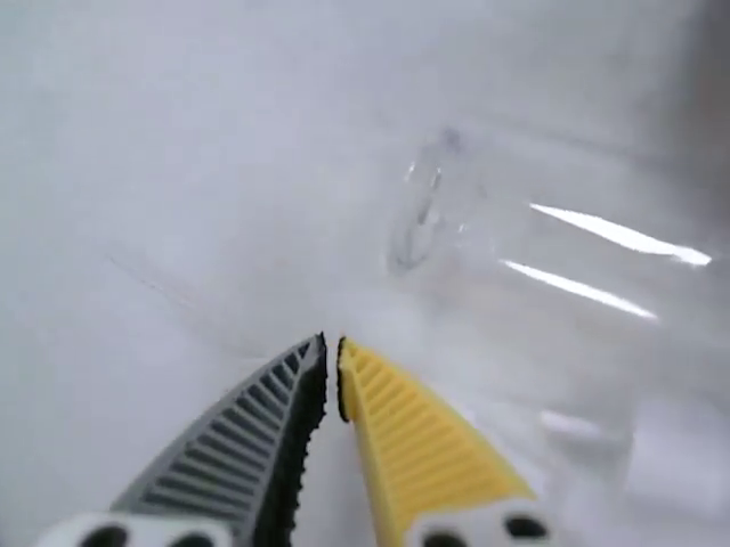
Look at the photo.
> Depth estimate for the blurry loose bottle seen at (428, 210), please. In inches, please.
5.7 in
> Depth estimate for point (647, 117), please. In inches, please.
4.6 in
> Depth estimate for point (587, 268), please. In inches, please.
4.9 in
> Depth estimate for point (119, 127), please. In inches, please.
8.4 in
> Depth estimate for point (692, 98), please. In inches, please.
4.4 in
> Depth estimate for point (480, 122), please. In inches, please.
5.4 in
